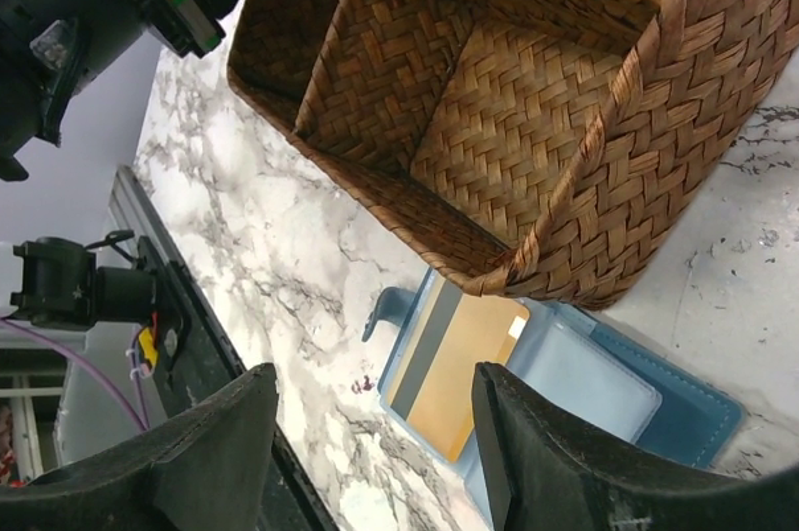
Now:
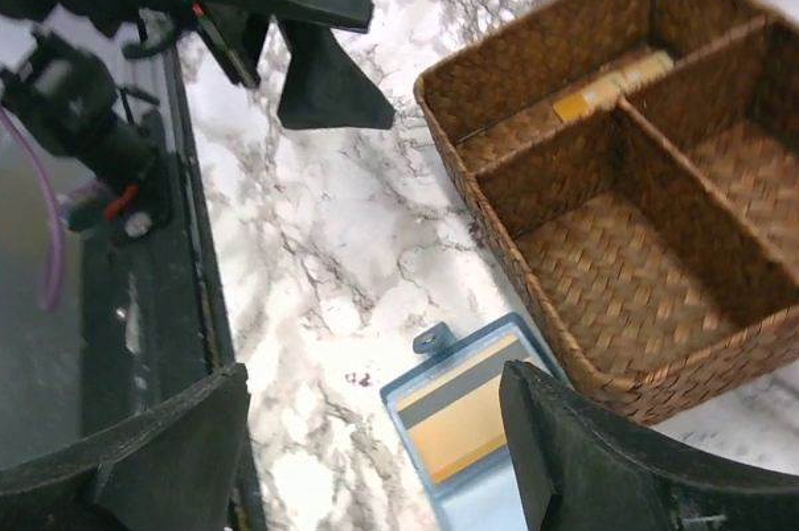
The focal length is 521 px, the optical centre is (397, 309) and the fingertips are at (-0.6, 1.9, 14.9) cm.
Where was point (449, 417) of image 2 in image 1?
[432, 388]
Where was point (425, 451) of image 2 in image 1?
[430, 434]
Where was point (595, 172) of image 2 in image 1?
[437, 22]
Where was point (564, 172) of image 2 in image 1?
[396, 52]
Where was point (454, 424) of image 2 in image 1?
[440, 392]
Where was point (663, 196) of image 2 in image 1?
out of view
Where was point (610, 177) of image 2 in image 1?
[462, 12]
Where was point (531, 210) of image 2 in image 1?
[401, 115]
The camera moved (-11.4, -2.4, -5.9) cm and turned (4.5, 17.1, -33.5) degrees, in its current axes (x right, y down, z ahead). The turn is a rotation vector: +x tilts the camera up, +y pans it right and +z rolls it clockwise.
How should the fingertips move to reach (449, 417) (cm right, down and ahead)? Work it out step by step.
In image 1: (432, 388)
Lens distortion: small
Corrected for the turn = (432, 388) rotated by (-4.5, -17.1, 33.5) degrees = (217, 393)
Shift in x = 217 - 449 = -232 px
Pixels from centre = 217 - 397 = -180 px
Depth = (focal length * move right - pixels from centre * move ahead) / shift = (521 * (-11.4) - (-180) * (-5.9)) / (-232) = (-5939.4 - 1062) / (-232) = -7001.4 / (-232) = 30.2 cm
Right of the camera = (x - centre x) * depth / focal length = (449 - 397) * 30.2 / 521 = 3.0 cm
Down from the camera = (y - centre y) * depth / focal length = (417 - 309) * 30.2 / 521 = 6.3 cm
From the fingertips = (right, down, depth) - fingertips = (3.0, 6.3, 30.2) - (-0.6, 1.9, 14.9) = (3.6, 4.4, 15.3) cm
Between the fingers? no
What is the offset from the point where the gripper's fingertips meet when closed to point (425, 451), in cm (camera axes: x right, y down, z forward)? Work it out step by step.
In image 1: (430, 434)
Lens distortion: small
Corrected for the turn = (430, 434) rotated by (-4.5, -17.1, 33.5) degrees = (187, 434)
Shift in x = 187 - 425 = -238 px
Pixels from centre = 187 - 397 = -210 px
Depth = (focal length * move right - pixels from centre * move ahead) / shift = (521 * (-11.4) - (-210) * (-5.9)) / (-238) = (-5939.4 - 1239) / (-238) = -7178.4 / (-238) = 30.2 cm
Right of the camera = (x - centre x) * depth / focal length = (425 - 397) * 30.2 / 521 = 1.6 cm
Down from the camera = (y - centre y) * depth / focal length = (451 - 309) * 30.2 / 521 = 8.2 cm
From the fingertips = (right, down, depth) - fingertips = (1.6, 8.2, 30.2) - (-0.6, 1.9, 14.9) = (2.2, 6.3, 15.3) cm
Between the fingers? no
